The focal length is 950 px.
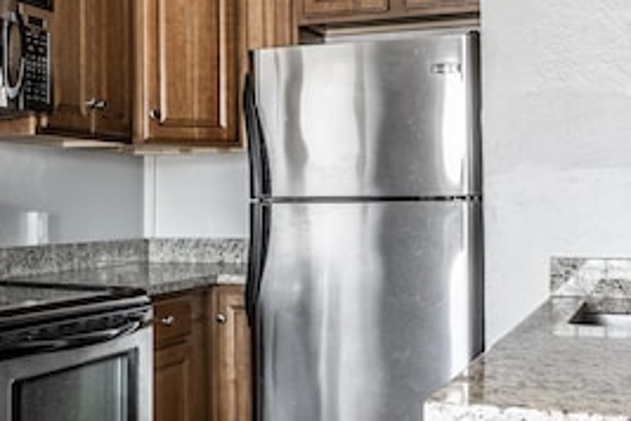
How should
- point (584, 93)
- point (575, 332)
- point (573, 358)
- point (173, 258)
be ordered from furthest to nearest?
1. point (173, 258)
2. point (584, 93)
3. point (575, 332)
4. point (573, 358)

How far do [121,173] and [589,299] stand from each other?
6.69ft

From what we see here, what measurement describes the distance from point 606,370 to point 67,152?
247 cm

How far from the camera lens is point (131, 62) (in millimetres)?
3265

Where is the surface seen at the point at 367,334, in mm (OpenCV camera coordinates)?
(158, 379, 2904)

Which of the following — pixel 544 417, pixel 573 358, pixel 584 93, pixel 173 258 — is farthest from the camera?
pixel 173 258

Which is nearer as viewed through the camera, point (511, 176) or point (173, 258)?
point (511, 176)

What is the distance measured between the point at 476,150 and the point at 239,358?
1110 millimetres

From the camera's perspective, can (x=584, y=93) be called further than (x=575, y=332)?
Yes

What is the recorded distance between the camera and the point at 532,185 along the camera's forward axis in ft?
7.77

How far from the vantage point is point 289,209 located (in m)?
3.00

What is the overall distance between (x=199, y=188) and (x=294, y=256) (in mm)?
905

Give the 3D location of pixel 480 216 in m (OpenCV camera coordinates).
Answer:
(0.49, 0.02, 2.82)

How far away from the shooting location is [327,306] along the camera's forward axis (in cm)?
295

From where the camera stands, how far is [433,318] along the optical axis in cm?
283

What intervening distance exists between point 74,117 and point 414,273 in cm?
115

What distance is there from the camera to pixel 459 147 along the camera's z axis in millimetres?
2813

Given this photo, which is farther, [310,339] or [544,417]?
[310,339]

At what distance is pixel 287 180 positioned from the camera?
3.00m

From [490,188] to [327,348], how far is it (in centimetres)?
84

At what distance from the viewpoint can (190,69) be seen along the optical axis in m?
3.35

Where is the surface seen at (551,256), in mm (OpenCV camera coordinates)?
(579, 113, 2350)

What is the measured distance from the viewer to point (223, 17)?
3.40 m
